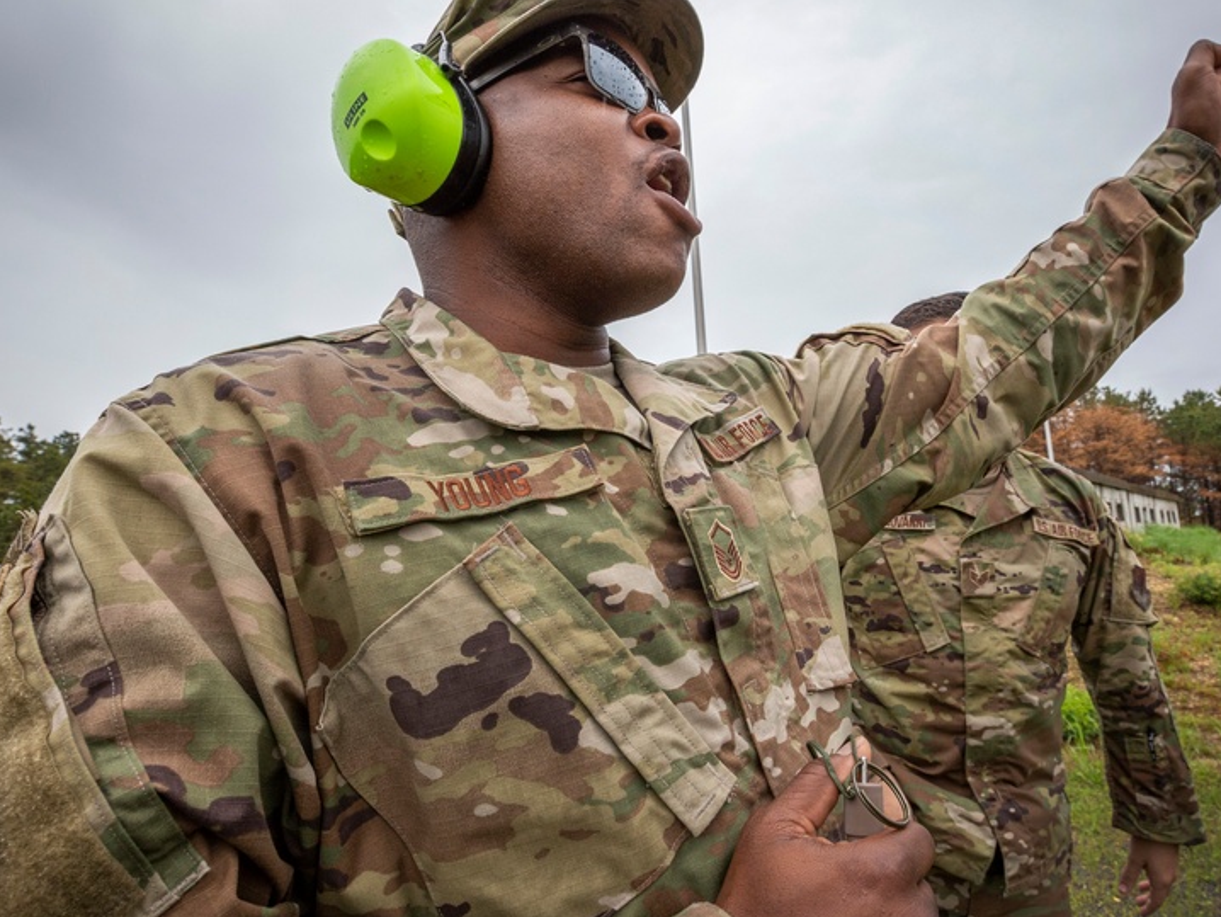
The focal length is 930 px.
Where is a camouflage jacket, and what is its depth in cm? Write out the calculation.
Pixel: (1007, 671)
Endpoints: (966, 494), (1065, 875)
Size in pixels = sqrt((1065 - 966)^2 + (875 - 494)^2) = 394 px
True size: about 53.3 cm
Depth = focal length * true size / size in pixels = 930 * 53.3 / 394 = 125.8 cm
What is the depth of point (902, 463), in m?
0.690
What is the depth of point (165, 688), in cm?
42.4
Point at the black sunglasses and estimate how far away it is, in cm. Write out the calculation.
Pixel: (596, 68)
Endpoints: (471, 77), (670, 108)
Size in pixels = sqrt((670 - 471)^2 + (108 - 77)^2) = 201 px
True size: about 15.4 cm
Depth = focal length * true size / size in pixels = 930 * 15.4 / 201 = 71.3 cm
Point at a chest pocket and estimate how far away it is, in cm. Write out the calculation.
Pixel: (517, 752)
Endpoints: (415, 599), (623, 902)
Size in pixels = sqrt((623 - 415)^2 + (902 - 599)^2) = 368 px
True size: about 19.1 cm
Depth = focal length * true size / size in pixels = 930 * 19.1 / 368 = 48.3 cm
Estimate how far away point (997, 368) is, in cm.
67.7
